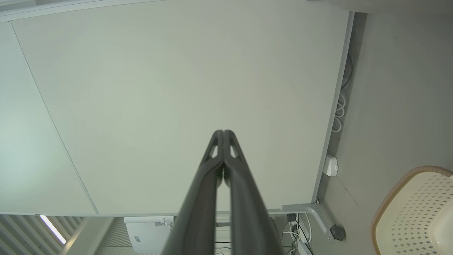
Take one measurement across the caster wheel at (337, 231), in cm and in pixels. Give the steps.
Physical size ≈ 7.0 cm
Edge pixels: (334, 224), (342, 239)
Size in pixels = √((342 - 334)² + (239 - 224)²) = 17 px
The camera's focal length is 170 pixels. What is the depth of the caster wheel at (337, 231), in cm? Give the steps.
Distance = focal length · physical size / size in pixels = 170 · 7.0 / 17 = 70.0 cm
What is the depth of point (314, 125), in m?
0.718
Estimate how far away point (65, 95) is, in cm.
64.3
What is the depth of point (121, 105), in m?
0.667
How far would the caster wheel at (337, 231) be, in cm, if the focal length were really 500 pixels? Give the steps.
Distance = focal length · physical size / size in pixels = 500 · 7.0 / 17 = 205.9 cm
